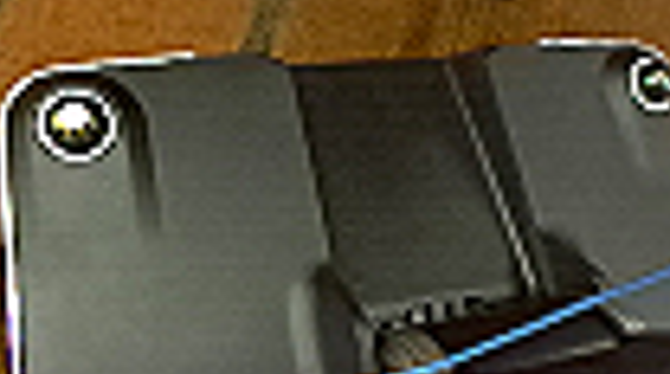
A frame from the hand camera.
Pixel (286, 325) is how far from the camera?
About 41.7 centimetres
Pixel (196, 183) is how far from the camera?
About 43.8 centimetres
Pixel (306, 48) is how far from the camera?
About 57.1 centimetres
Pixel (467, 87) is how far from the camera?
About 58.2 centimetres
